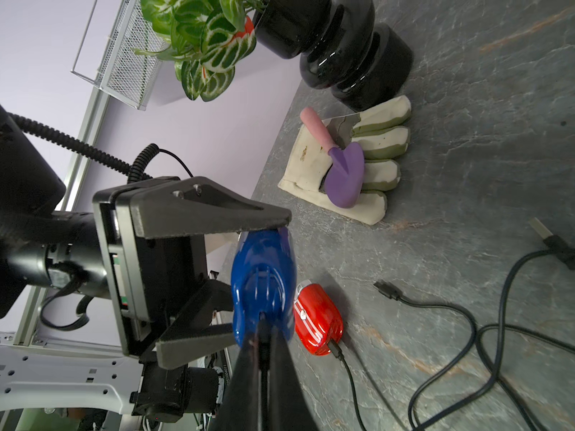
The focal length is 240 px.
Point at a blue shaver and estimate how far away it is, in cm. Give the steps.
Pixel: (263, 261)
Endpoints: (231, 288), (296, 285)
Span in the image = sqrt((296 - 231)**2 + (288 - 285)**2) = 65 px
True span ~ 3.1 cm
Depth = focal length * true span / span in the image = 240 * 3.1 / 65 = 11.4 cm
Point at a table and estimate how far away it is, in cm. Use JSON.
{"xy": [473, 186], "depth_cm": 19.4}
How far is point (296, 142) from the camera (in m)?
0.476
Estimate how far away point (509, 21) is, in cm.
21.0
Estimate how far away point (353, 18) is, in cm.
25.9
